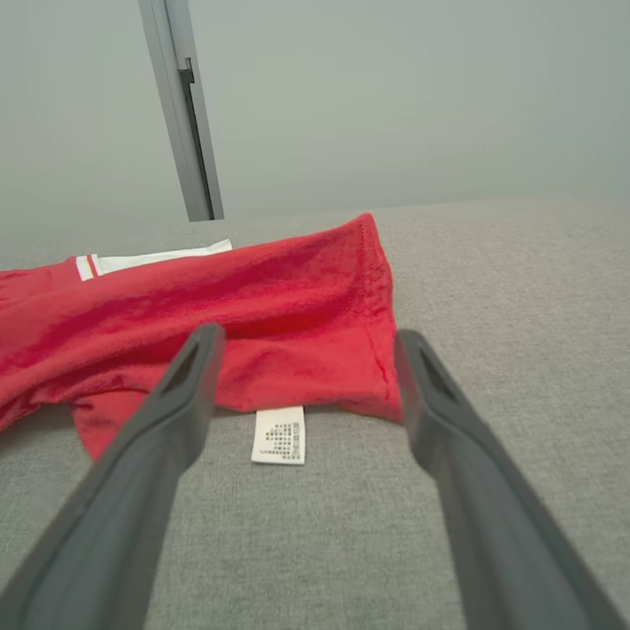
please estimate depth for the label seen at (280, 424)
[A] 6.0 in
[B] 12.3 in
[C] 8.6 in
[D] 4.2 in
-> [C] 8.6 in
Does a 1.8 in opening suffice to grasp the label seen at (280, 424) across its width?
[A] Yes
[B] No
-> [A] Yes
